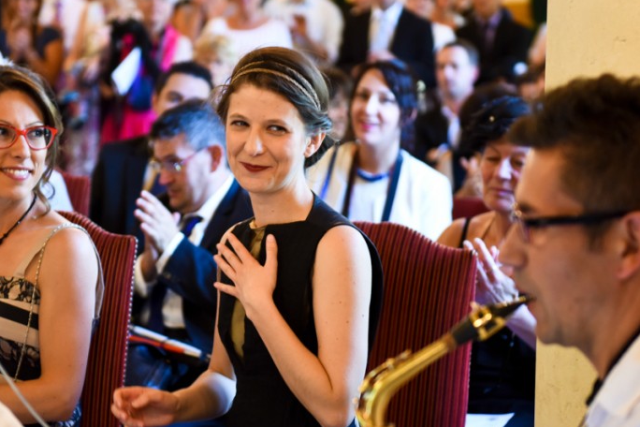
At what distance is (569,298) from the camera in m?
1.34

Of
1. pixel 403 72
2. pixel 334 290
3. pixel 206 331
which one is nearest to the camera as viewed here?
pixel 334 290

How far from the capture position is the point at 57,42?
24.6 feet

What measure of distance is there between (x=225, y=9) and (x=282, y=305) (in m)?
5.68

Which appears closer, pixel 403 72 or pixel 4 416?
pixel 4 416

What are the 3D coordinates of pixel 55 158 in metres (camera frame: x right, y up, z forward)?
(-0.62, 0.13, 2.52)

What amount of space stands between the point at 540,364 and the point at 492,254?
70 cm

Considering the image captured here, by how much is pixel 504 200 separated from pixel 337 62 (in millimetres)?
4549

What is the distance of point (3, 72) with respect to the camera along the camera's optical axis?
2454 mm

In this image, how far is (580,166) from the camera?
4.29ft

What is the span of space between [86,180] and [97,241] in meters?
1.04

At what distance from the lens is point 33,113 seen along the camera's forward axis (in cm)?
246

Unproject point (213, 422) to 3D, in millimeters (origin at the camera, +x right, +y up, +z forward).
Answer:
(-295, -581, 3011)

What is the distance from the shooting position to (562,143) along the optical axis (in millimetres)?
1333

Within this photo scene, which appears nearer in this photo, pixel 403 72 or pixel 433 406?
pixel 433 406

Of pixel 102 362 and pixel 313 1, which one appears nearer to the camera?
pixel 102 362

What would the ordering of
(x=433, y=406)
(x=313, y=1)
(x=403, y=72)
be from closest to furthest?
(x=433, y=406), (x=403, y=72), (x=313, y=1)

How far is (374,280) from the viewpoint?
6.69 feet

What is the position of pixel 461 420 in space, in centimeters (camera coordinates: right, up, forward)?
(30, -44, 234)

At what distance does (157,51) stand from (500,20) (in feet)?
8.69

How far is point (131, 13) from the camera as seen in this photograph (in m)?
6.98

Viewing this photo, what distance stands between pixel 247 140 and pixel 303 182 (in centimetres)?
15

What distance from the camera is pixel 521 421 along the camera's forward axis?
2.76 m
